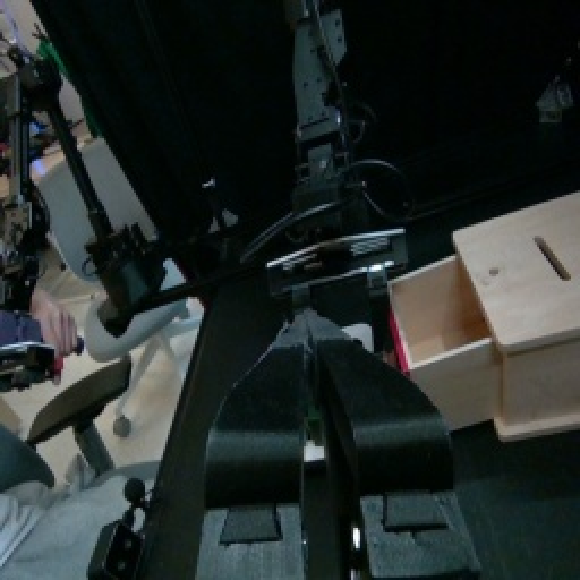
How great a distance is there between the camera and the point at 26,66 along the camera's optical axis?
0.592 m

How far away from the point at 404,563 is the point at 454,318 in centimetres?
42.1

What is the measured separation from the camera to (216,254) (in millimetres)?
829

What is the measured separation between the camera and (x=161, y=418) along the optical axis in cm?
154.3

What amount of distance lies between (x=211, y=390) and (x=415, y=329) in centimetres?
32.6

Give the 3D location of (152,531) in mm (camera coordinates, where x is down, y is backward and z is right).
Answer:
(234, -453, -179)

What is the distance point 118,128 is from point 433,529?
77.2 cm

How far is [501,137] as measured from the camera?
2.144 ft

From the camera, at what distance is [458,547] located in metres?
0.066

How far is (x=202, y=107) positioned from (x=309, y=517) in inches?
22.55

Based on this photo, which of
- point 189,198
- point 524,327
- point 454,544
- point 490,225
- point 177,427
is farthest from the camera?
point 189,198

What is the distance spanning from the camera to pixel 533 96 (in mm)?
641

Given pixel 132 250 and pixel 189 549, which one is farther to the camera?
pixel 132 250

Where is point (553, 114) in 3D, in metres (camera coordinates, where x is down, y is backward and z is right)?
(-0.229, -0.619, 0.461)

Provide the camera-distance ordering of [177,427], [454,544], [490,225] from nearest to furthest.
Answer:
[454,544] < [490,225] < [177,427]

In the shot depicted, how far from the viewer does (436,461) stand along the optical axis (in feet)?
0.235

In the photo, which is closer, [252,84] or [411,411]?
[411,411]

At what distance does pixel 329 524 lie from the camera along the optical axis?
1.258 ft

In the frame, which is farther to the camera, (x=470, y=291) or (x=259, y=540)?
(x=470, y=291)

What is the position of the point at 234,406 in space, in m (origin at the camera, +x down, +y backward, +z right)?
(0.021, -0.083, -0.013)

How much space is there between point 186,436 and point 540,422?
1.485 ft

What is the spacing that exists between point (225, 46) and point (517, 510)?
0.656m

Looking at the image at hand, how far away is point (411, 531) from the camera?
6.8cm
